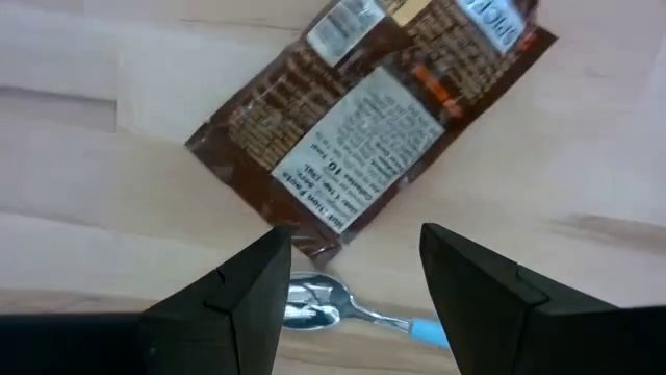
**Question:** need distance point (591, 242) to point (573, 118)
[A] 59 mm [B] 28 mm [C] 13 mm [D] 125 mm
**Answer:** [A]

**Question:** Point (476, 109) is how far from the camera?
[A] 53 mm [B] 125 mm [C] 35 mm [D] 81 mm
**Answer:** [B]

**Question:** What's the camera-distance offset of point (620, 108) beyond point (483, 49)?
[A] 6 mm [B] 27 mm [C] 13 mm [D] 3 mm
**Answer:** [B]

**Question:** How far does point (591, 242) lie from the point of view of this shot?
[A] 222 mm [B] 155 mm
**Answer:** [B]

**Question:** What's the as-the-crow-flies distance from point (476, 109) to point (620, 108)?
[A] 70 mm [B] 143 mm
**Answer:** [A]

